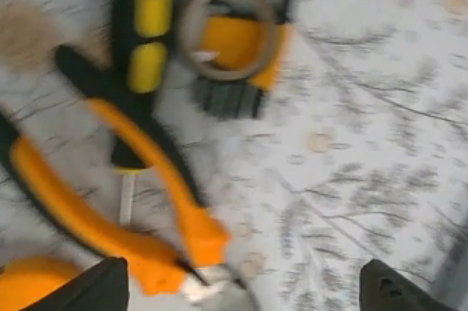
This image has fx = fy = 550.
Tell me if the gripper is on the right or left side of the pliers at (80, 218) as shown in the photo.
right

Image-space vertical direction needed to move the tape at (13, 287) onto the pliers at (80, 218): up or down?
up

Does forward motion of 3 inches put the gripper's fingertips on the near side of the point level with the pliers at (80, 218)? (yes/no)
no

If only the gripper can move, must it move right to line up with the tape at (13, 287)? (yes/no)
no

